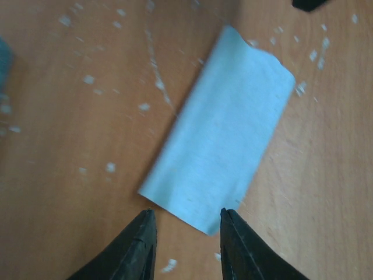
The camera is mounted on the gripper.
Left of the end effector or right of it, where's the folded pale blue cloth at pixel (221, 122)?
Right
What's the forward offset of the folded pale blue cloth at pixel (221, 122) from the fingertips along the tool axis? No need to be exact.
8 centimeters
